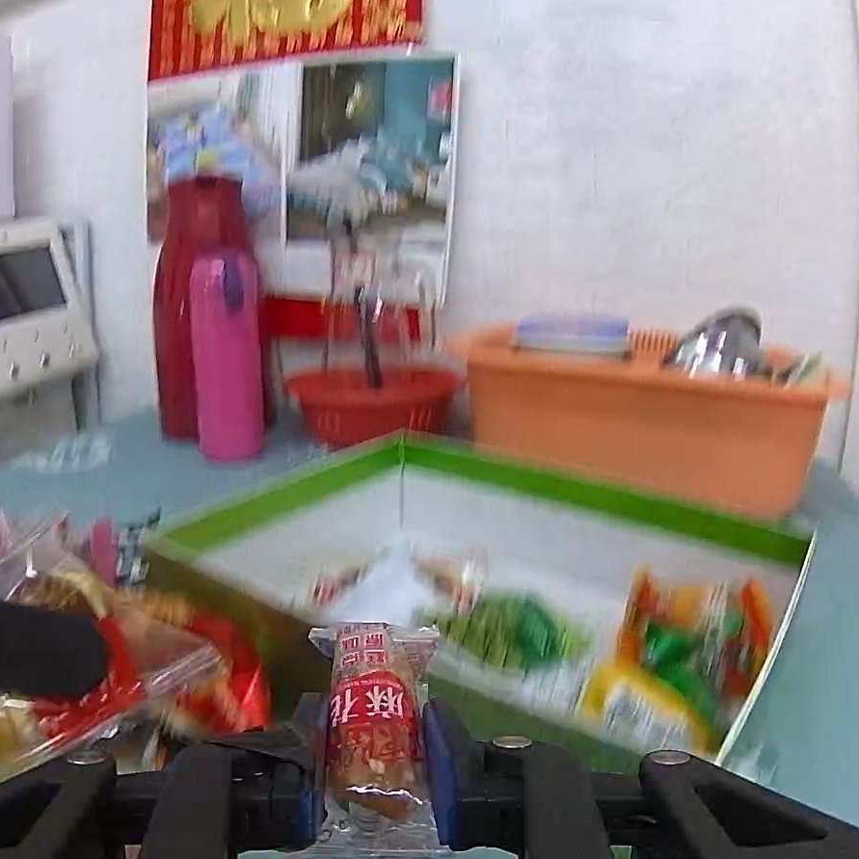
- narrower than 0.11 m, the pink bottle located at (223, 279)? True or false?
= true
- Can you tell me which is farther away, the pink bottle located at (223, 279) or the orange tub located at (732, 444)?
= pink bottle
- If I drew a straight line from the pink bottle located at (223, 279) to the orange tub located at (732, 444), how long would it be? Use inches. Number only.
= 18
